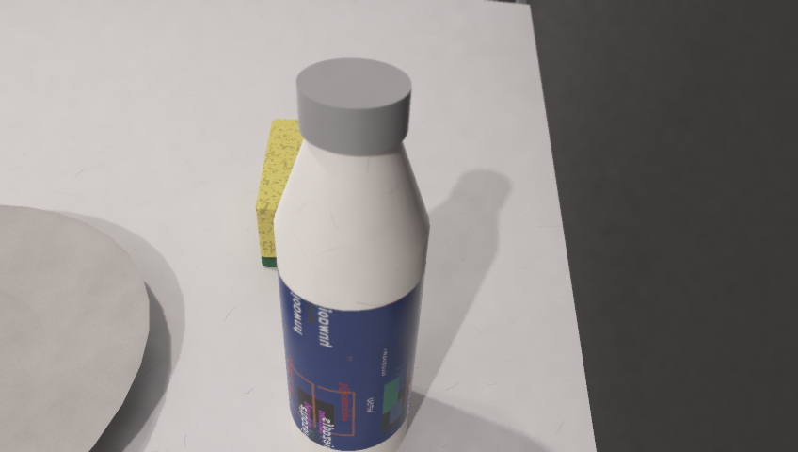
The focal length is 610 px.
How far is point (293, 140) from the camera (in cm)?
34.2
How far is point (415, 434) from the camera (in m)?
0.247
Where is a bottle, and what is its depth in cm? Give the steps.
Pixel: (351, 259)
Endpoints: (277, 254), (426, 254)
Apparent span = 426 - 277 = 149 px
Actual span ~ 4.4 cm
Distance from the camera = focal length * actual span / apparent span = 610 * 4.4 / 149 = 18.0 cm
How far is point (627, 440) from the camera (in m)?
0.213
